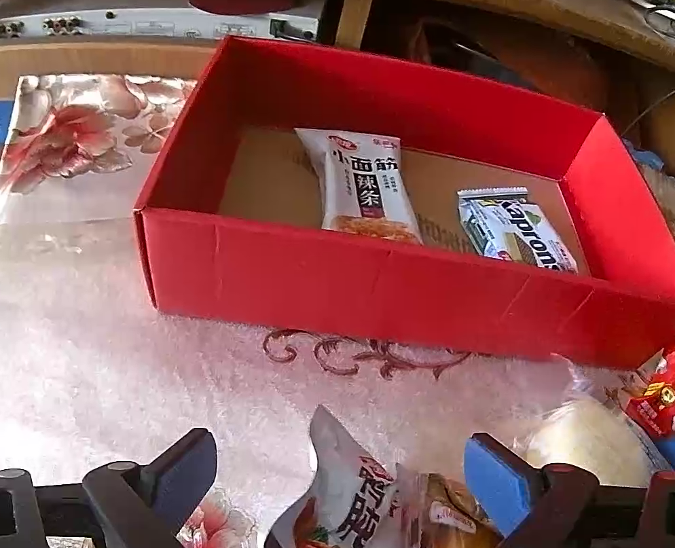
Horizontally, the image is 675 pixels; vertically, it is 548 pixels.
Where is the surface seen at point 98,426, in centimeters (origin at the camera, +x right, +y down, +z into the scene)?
(-10.7, 6.5, 20.0)

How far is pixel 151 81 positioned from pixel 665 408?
0.407m

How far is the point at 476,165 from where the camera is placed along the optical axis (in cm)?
36.8

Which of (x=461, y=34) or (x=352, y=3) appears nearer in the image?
(x=352, y=3)

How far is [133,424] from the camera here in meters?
0.204

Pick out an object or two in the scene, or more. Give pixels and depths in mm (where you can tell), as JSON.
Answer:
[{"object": "bun pack", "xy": [447, 525]}, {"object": "red box", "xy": [413, 288], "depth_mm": 220}, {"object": "white spicy-strip packet", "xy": [366, 186], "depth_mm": 300}, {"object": "floral cloth", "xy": [74, 356], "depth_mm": 219}, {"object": "green-and-white wafer pack", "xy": [522, 233], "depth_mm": 300}]

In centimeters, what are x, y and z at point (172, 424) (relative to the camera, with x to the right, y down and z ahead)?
(-7.3, 6.5, 20.8)

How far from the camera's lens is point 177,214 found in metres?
0.196

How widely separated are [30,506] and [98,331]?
0.559 feet

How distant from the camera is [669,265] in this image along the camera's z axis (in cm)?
24.9

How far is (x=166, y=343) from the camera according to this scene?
0.767 ft

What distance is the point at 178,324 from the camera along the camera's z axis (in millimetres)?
242

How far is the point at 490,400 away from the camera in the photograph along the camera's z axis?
9.61 inches

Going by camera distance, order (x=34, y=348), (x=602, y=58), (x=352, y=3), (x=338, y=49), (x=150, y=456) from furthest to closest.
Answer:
(x=602, y=58), (x=352, y=3), (x=338, y=49), (x=34, y=348), (x=150, y=456)

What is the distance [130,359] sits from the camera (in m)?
0.224

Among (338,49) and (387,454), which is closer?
(387,454)

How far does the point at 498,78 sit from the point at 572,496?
0.458m

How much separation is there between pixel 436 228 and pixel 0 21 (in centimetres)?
42.3
